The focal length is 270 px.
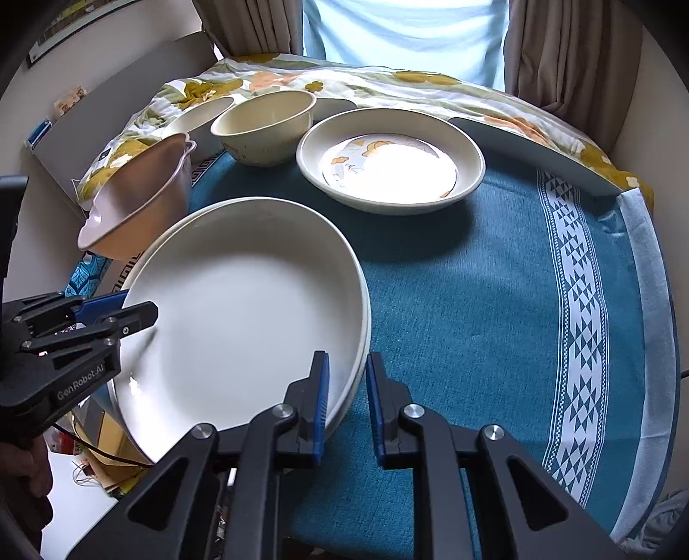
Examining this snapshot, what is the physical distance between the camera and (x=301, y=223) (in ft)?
0.527

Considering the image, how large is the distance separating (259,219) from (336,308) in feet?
0.274

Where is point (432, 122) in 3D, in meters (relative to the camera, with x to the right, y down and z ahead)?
(0.097, -0.191, 0.238)

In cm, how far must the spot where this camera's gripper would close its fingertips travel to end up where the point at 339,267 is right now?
5.5

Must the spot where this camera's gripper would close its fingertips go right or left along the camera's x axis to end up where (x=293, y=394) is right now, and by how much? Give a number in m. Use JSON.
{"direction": "left", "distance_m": 0.019}

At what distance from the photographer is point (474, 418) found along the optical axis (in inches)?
5.35

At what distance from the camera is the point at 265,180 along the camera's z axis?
0.804 feet

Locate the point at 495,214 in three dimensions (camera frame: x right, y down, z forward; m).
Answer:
(0.137, -0.073, 0.207)

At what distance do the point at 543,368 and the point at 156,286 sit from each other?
291 mm

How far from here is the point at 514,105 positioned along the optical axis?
0.609 metres

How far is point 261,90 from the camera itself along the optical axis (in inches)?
29.48

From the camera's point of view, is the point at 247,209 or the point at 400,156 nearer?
the point at 247,209

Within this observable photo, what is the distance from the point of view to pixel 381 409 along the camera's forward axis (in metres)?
0.079

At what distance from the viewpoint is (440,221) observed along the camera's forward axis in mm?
205

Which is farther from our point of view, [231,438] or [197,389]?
[197,389]

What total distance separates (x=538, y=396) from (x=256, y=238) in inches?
8.89

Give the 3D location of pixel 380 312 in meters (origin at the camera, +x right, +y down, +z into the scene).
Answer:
(0.023, 0.012, 0.172)

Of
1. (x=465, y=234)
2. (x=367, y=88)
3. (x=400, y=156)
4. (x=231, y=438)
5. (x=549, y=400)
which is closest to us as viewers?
(x=231, y=438)

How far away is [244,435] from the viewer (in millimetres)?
69

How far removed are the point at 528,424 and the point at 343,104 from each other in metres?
0.365

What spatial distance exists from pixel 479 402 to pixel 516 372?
0.035 m

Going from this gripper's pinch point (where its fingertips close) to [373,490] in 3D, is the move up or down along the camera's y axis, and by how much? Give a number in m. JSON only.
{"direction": "down", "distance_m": 0.076}

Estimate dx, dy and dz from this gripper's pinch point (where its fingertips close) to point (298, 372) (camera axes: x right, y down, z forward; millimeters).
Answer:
(-27, 6, 10)

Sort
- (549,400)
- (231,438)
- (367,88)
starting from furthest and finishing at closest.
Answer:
(367,88) → (549,400) → (231,438)

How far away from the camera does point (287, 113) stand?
9.84 inches
